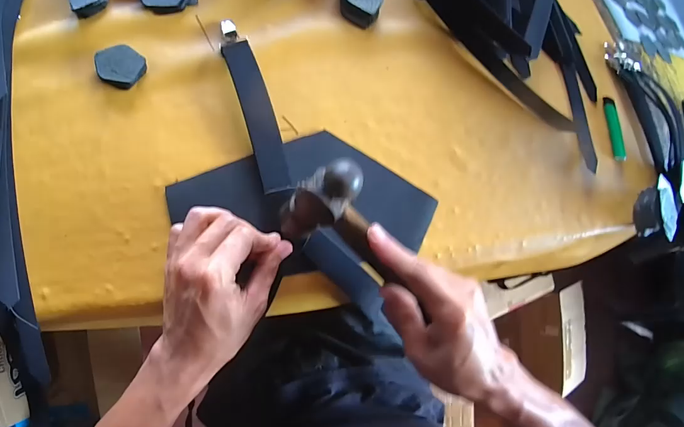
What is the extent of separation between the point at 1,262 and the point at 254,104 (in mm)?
263

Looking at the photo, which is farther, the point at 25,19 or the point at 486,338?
the point at 25,19

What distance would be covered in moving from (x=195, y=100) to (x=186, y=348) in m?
0.208

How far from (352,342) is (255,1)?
0.412m

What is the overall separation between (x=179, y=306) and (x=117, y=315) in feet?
0.289

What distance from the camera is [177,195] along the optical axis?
297 mm

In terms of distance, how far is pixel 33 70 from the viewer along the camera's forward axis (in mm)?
281

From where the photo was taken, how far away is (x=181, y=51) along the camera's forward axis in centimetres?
31.3

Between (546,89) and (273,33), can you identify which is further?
(546,89)

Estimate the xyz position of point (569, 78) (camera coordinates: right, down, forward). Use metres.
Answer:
(0.282, -0.162, 0.389)

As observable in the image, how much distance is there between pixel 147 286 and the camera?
287 mm

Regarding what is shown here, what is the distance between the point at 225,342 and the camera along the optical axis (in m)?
0.252

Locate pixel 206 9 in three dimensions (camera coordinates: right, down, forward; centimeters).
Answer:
(-12.1, -20.3, 32.6)

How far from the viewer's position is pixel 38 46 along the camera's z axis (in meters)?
0.285

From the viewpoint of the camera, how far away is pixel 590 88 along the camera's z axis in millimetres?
398

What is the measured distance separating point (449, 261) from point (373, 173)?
102 mm

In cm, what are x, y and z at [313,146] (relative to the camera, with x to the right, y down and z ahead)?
(-2.3, -5.6, 32.5)

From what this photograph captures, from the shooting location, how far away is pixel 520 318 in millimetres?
1082

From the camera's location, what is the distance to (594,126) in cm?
39.0

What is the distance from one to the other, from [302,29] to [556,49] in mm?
304
